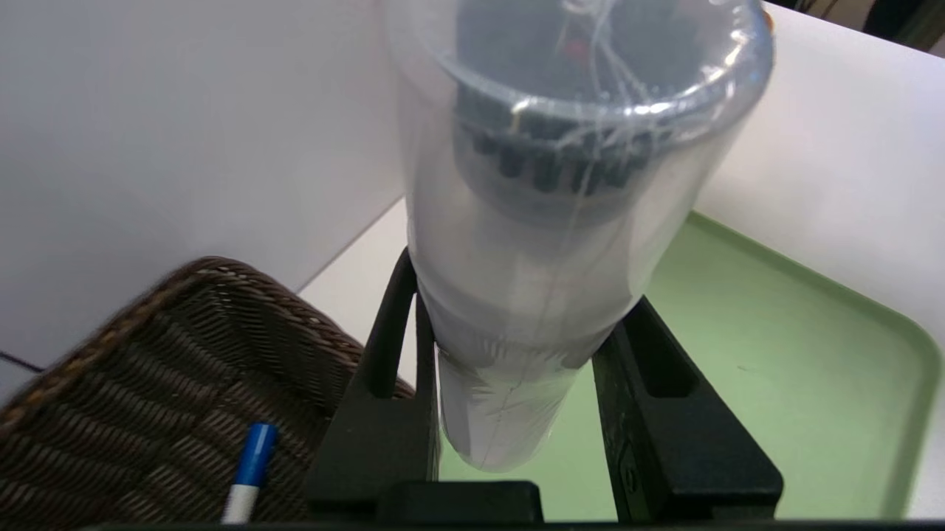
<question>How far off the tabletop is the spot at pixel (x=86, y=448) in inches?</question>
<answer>2.6</answer>
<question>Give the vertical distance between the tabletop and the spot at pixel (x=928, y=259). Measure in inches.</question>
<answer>0.0</answer>
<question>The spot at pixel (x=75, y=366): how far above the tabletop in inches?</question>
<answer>4.4</answer>
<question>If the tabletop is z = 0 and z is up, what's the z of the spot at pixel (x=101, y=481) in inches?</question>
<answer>1.5</answer>
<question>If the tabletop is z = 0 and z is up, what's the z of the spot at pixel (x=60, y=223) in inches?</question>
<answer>7.0</answer>
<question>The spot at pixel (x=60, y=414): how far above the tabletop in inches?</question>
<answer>3.8</answer>
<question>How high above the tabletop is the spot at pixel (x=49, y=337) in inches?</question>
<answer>5.2</answer>
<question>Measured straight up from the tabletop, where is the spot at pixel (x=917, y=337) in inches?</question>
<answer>0.0</answer>
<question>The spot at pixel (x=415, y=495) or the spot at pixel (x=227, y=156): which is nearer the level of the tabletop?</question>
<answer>spot at pixel (x=227, y=156)</answer>
